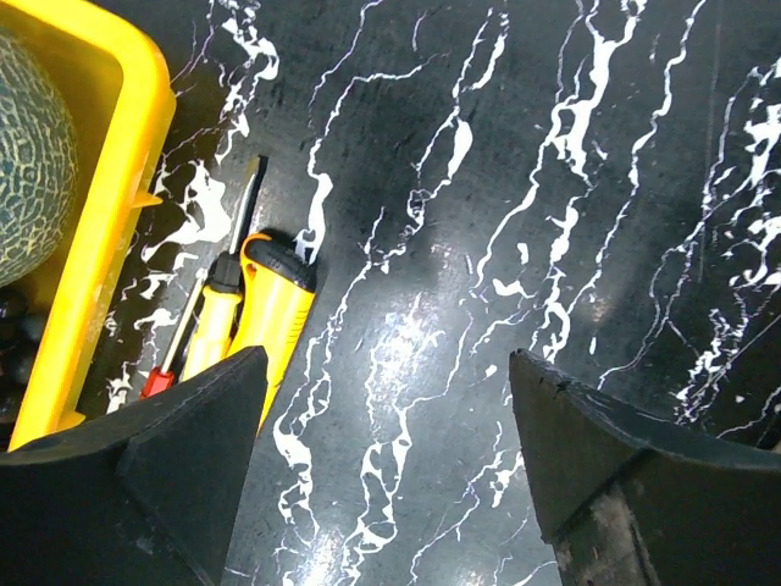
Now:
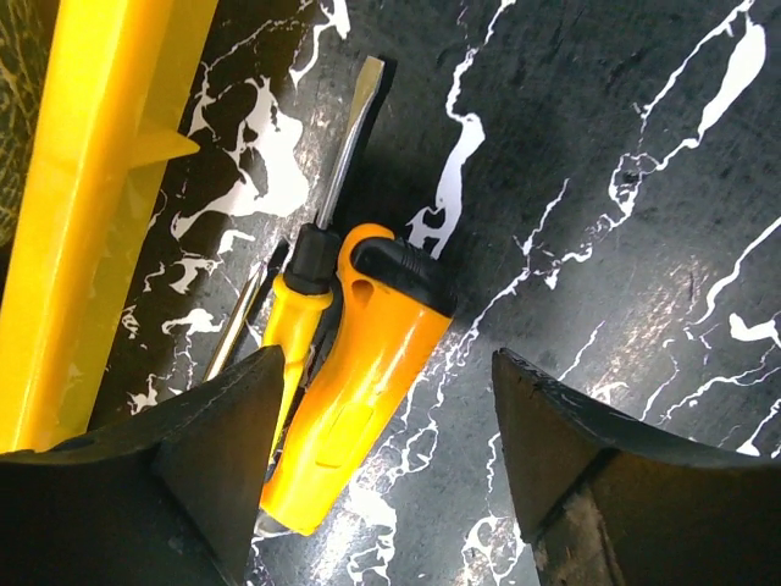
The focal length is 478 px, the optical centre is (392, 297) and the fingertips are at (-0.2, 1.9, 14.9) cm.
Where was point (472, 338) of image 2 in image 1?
[343, 310]
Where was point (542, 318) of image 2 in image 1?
[384, 293]
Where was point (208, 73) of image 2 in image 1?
[165, 159]
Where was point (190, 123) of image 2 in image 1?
[155, 188]
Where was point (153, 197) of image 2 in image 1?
[130, 236]
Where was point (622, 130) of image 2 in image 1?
[408, 177]
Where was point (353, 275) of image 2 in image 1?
[245, 261]
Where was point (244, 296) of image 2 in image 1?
[191, 296]
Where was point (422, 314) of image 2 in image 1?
[296, 292]
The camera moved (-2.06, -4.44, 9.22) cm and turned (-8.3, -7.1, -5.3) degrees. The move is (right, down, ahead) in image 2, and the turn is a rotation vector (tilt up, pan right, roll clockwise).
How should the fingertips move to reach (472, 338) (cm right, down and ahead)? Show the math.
Same point in image 1: (343, 310)
Lens distortion: small
Without the rotation = (343, 310) rotated by (8.3, 7.1, 5.3) degrees = (405, 239)
Shift in y = 239 - 338 = -99 px
Pixels from centre = 239 - 297 = -58 px
Depth = (focal length × move down - pixels from centre × move ahead) / shift = (478 × (-4.44) - (-58) × 9.22) / (-99) = (-2122.32 - (-534.76)) / (-99) = -1587.56 / (-99) = 16.0 cm
Right of the camera = (x - centre x) × depth / focal length = (472 - 392) × 16.0 / 478 = 2.7 cm
Down from the camera = (y - centre y) × depth / focal length = (338 - 297) × 16.0 / 478 = 1.4 cm
Offset = (right, down, depth) - fingertips = (2.7, 1.4, 16.0) - (-0.2, 1.9, 14.9) = (2.9, -0.5, 1.1) cm
Is that point where the fingertips would close? maybe
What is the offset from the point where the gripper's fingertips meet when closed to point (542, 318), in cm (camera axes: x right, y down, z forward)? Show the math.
Same point in image 1: (384, 293)
Lens distortion: small
Without the rotation = (384, 293) rotated by (8.3, 7.1, 5.3) degrees = (447, 225)
Shift in x = 447 - 542 = -95 px
Pixels from centre = 447 - 392 = 55 px
Depth = (focal length × move right - pixels from centre × move ahead) / shift = (478 × (-2.06) - 55 × 9.22) / (-95) = (-984.68 - 507.1) / (-95) = -1491.78 / (-95) = 15.7 cm
Right of the camera = (x - centre x) × depth / focal length = (542 - 392) × 15.7 / 478 = 4.9 cm
Down from the camera = (y - centre y) × depth / focal length = (318 - 297) × 15.7 / 478 = 0.7 cm
Offset = (right, down, depth) - fingertips = (4.9, 0.7, 15.7) - (-0.2, 1.9, 14.9) = (5.1, -1.2, 0.8) cm
Is that point where the fingertips would close? no
